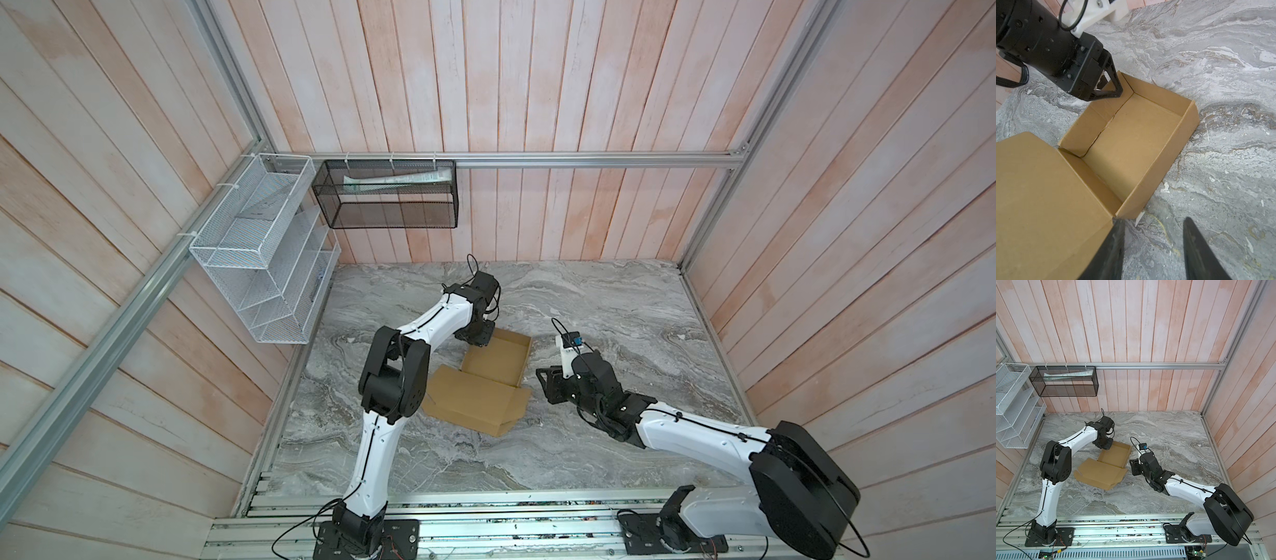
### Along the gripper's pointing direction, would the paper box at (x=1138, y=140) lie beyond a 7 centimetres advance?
Yep

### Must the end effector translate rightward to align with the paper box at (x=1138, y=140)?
Nope

